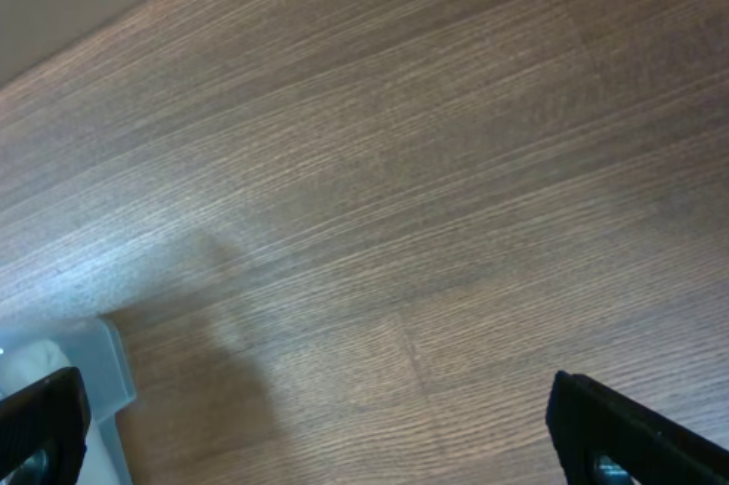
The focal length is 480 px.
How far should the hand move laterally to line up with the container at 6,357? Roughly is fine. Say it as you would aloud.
Left seventeen centimetres.
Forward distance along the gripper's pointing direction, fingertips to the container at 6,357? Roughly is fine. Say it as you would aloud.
Thirteen centimetres.
